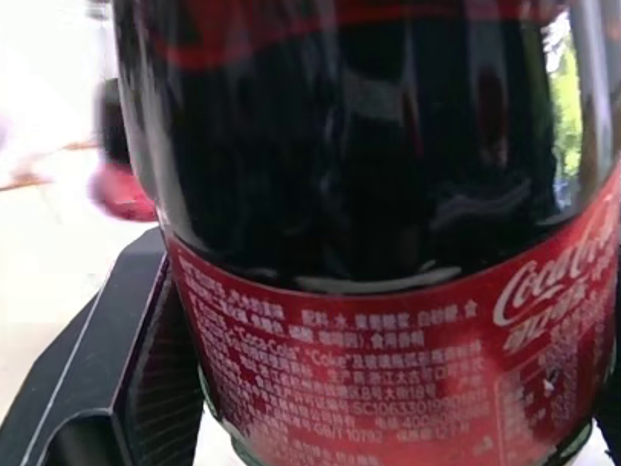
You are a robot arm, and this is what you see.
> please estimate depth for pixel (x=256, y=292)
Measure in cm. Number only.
6
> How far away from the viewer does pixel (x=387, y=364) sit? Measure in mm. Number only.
57
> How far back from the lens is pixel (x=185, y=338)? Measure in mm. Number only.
72
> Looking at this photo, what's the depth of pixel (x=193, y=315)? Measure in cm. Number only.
7
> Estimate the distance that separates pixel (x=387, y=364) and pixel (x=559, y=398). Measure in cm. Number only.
2
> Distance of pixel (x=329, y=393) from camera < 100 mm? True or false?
true
